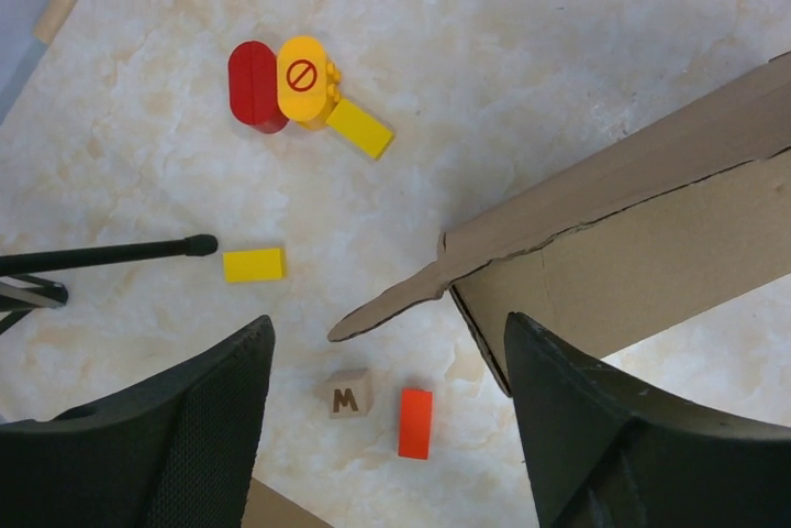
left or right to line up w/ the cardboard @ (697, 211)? Right
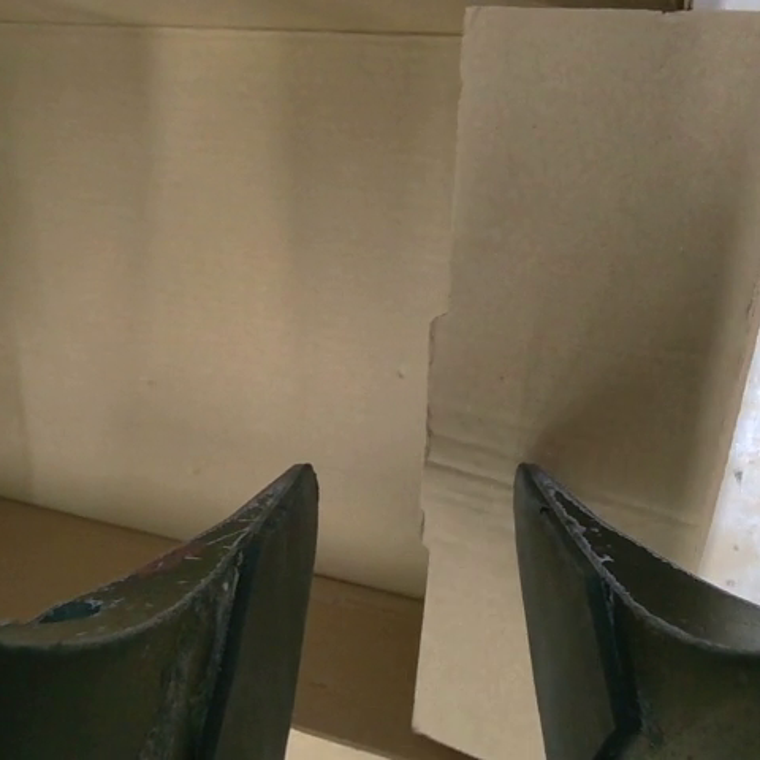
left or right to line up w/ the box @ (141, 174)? Left
